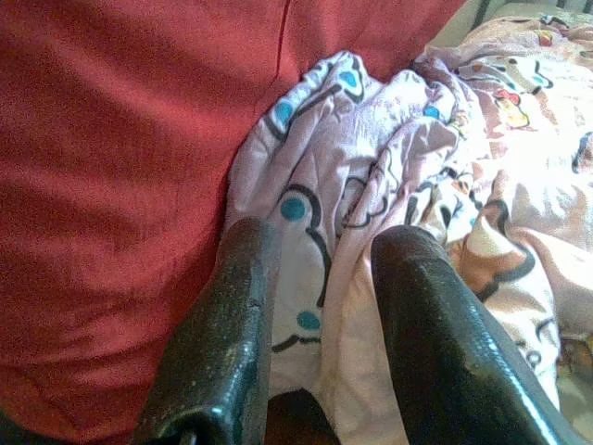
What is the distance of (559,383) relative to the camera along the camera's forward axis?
13.45 inches

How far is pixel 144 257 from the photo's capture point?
12.86 inches

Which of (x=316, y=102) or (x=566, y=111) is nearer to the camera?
(x=316, y=102)

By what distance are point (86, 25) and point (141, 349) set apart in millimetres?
332

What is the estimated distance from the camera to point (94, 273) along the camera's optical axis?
11.19 inches

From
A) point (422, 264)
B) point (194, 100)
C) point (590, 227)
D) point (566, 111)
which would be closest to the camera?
point (422, 264)

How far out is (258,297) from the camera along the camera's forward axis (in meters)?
0.066

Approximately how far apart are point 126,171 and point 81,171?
0.107ft

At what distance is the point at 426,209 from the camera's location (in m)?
0.420

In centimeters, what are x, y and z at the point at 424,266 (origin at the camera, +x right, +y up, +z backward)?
(2.6, -0.9, -7.6)

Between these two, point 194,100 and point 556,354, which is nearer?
point 194,100

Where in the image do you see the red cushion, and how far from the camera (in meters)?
(111, 167), 0.233 meters

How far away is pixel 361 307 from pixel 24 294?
26.5cm

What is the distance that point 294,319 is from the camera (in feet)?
1.395

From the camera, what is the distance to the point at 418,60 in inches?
30.18

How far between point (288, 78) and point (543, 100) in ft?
1.897

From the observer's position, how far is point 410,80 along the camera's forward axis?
0.544m

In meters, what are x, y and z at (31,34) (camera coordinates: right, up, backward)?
(-0.105, 0.074, -0.149)
